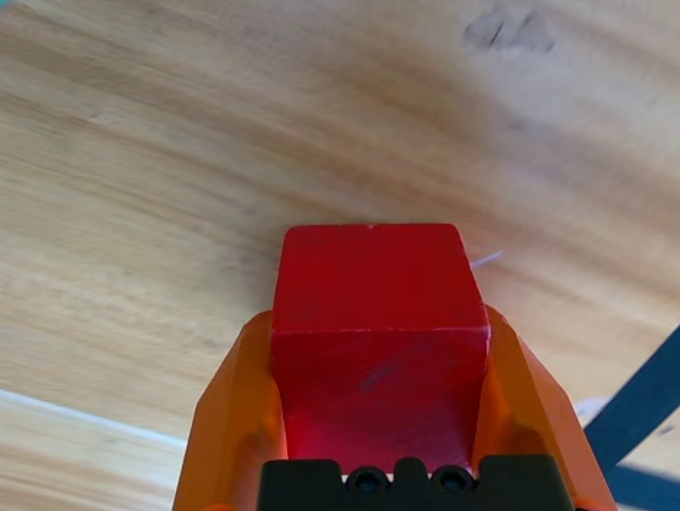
Query: What distance is the point at [371, 280] from the camera at?
A) 11.4 cm
B) 5.3 cm
C) 2.4 cm
Result: A) 11.4 cm
Query: what is distance of the red cube at [376, 335] to the camera
A) 14.2 cm
B) 10.1 cm
Result: B) 10.1 cm
Query: Now find how far the red cube at [376, 335] is from the point at [474, 490].
A) 7.5 cm
B) 3.5 cm
Result: B) 3.5 cm
Query: Can you estimate how far the point at [15, 116] is from the point at [403, 162]?
A) 31.6 cm
B) 16.5 cm
C) 60.2 cm
D) 8.7 cm
Result: D) 8.7 cm
Query: Which sits further from the lens, the point at [622, 432] or the point at [15, 116]?
A) the point at [15, 116]
B) the point at [622, 432]
Result: B) the point at [622, 432]
